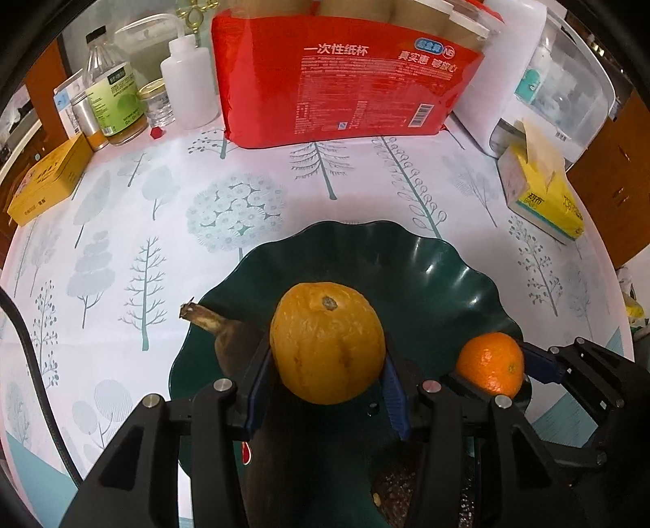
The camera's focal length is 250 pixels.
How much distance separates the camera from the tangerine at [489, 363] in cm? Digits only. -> 10.3
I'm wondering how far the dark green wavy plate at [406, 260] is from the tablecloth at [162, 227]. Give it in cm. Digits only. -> 20.3
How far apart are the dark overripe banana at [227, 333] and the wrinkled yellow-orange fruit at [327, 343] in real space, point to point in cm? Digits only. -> 6.2
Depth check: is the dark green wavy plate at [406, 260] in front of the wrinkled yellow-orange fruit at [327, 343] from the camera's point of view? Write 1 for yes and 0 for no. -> 0
